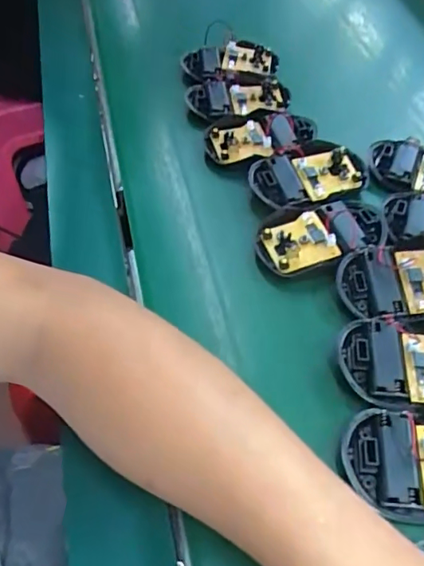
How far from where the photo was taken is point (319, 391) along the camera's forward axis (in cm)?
31.8

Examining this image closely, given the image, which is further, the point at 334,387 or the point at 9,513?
the point at 9,513

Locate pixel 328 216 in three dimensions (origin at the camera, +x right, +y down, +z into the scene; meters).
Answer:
(0.087, -0.049, 0.375)

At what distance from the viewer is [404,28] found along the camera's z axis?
2.654 feet

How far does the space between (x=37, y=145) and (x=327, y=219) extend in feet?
2.712

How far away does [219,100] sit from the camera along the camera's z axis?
476 millimetres

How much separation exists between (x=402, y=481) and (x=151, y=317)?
15.6 centimetres

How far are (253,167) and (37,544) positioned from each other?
1.118 feet

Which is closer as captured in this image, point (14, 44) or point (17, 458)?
point (17, 458)

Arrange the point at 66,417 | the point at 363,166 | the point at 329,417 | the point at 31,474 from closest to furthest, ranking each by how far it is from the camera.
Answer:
1. the point at 66,417
2. the point at 329,417
3. the point at 363,166
4. the point at 31,474

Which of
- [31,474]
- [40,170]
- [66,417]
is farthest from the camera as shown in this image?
[40,170]

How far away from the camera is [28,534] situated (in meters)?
0.418

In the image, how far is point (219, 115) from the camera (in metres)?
0.465

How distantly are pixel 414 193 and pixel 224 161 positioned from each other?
155 millimetres

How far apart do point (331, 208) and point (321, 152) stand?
0.067m

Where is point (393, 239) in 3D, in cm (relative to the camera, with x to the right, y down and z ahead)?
(13.2, -3.2, 36.7)

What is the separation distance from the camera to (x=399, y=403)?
294 millimetres

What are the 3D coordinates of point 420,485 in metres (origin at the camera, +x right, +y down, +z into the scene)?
(0.109, 0.106, 0.267)

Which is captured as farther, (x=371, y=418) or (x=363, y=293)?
(x=363, y=293)

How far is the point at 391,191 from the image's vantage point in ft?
1.315

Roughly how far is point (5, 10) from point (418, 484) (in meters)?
0.862

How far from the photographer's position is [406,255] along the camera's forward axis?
34.8 centimetres

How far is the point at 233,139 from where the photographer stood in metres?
0.436
